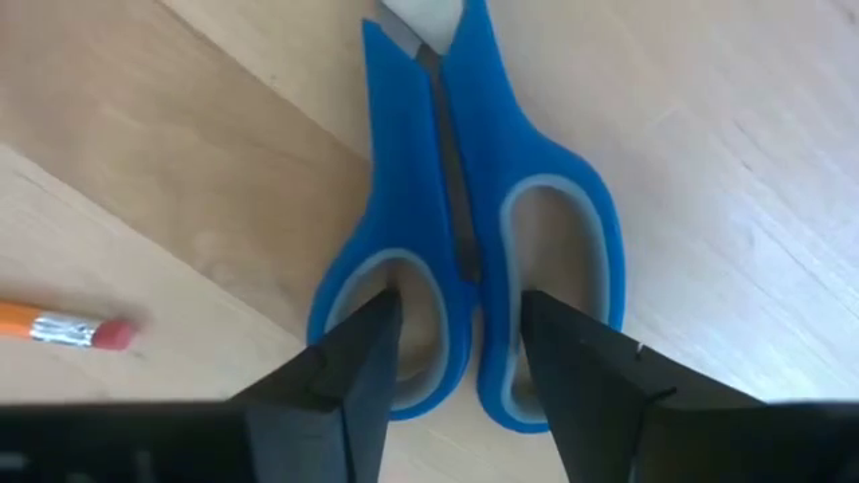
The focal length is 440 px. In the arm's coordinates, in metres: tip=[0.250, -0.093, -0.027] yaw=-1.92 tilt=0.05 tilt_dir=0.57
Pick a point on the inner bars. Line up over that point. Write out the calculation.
Inner bars: pixel (463, 274)
Where the gripper would land: (470, 315)
Error right in the image ≈ -0.003 m
Error up in the image ≈ 0.014 m
Image right, in the arm's axes = (cos(yaw), sin(yaw)) = (cos(-1.92), sin(-1.92)) = (-0.342, -0.940)
Image up, in the arm's axes = (-sin(yaw), cos(yaw)) = (0.940, -0.342)
Move = error right × image right + error up × image up = -0.003 × (-0.342, -0.940) + 0.014 × (0.940, -0.342) = (0.014, -0.002) m
New position = tip + move = (0.250, -0.093) + (0.014, -0.002) = (0.264, -0.095) m
Distance to move = √(0.014² + (-0.002)²) = 0.014 m
Lined up to begin with (within 0.02 m)? 0.014 < 0.02, so yes
